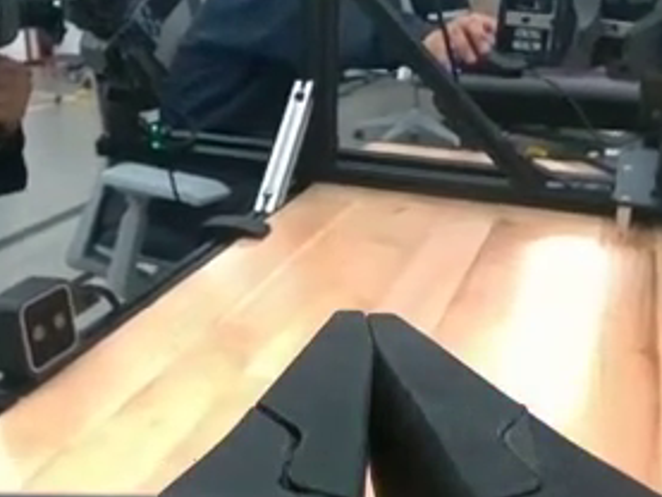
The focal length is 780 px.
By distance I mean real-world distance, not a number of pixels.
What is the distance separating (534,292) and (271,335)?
199mm

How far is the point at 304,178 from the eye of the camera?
809 millimetres

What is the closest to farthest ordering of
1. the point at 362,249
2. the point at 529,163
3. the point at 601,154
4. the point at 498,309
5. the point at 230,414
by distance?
the point at 230,414
the point at 498,309
the point at 362,249
the point at 529,163
the point at 601,154

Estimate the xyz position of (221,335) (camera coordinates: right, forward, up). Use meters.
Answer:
(-0.072, 0.509, -0.056)

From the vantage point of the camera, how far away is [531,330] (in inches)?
20.49

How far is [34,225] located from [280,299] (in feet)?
8.527

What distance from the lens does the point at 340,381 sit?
8.2cm

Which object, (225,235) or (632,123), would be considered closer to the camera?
(225,235)

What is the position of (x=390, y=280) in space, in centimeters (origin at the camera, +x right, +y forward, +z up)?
(4.4, 59.4, -2.4)

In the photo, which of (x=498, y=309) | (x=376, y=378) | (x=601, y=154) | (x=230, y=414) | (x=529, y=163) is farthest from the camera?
(x=601, y=154)

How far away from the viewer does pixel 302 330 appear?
518 mm

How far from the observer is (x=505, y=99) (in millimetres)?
1036

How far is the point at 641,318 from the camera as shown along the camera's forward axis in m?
0.542

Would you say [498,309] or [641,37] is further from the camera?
[498,309]

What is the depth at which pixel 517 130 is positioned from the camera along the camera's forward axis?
1052 millimetres

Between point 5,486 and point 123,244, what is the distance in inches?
47.72

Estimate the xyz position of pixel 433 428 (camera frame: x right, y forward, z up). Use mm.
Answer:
(9, 72, -16)

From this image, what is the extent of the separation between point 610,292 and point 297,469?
554mm

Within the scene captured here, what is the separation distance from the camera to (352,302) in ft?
1.830

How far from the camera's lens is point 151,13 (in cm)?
85.4

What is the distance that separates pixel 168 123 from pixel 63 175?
2810 mm

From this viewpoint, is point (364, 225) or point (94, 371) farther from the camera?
point (364, 225)

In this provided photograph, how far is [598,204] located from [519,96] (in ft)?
1.104
